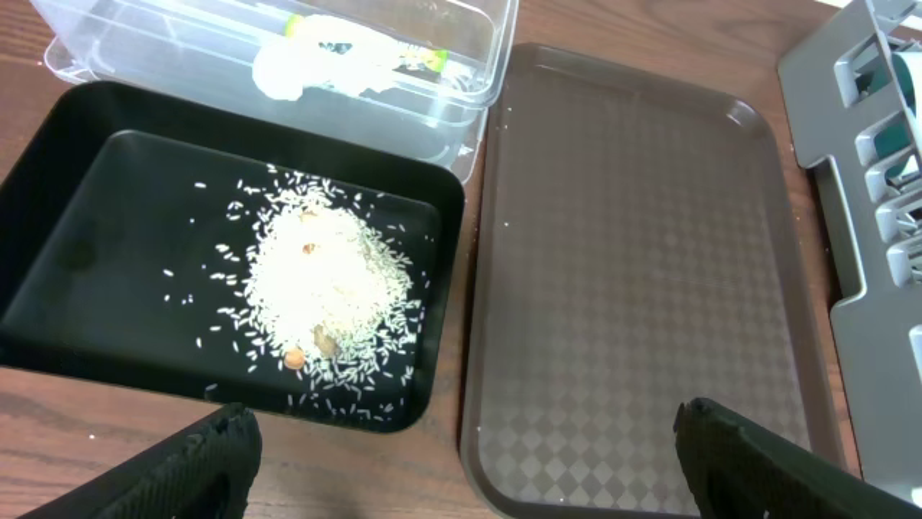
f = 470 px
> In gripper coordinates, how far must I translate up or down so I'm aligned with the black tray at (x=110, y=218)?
4.1 centimetres down
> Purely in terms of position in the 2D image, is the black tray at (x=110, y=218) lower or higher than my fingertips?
Higher
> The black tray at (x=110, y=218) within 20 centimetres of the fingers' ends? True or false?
False
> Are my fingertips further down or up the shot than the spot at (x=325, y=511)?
Up
